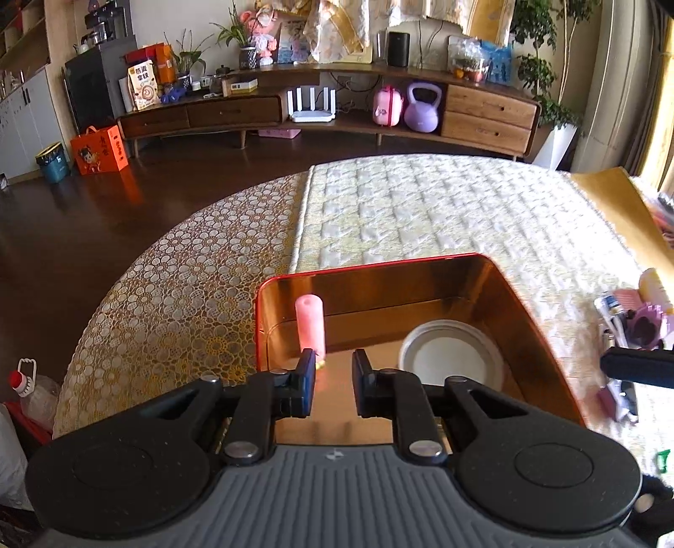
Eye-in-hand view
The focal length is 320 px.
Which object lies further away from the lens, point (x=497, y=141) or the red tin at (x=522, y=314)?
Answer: point (x=497, y=141)
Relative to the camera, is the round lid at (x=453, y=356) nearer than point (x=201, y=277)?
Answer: yep
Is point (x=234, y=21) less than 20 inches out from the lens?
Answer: nope
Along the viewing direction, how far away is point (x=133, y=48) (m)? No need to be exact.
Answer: 1.36 metres
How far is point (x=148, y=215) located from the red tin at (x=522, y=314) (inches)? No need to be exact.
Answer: 59 inches
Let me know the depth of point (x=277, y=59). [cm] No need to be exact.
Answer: 147 centimetres
